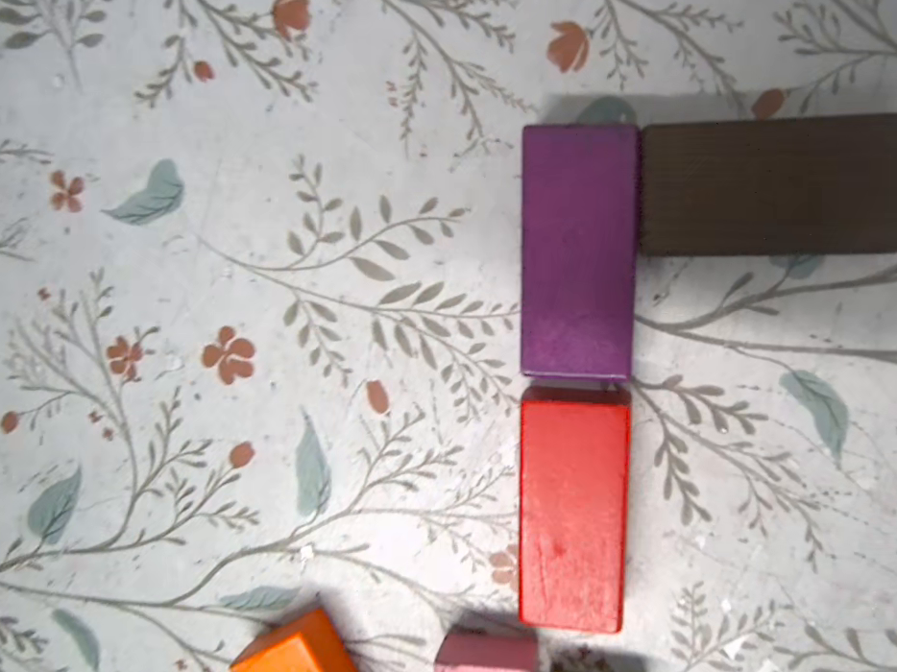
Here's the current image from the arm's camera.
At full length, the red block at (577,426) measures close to 6.2 centimetres.
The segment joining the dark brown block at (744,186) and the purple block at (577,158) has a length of 4.0 centimetres.
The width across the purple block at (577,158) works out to 2.8 centimetres.
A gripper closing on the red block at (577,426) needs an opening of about 2.8 centimetres.
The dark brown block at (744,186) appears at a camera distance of 15.2 centimetres.
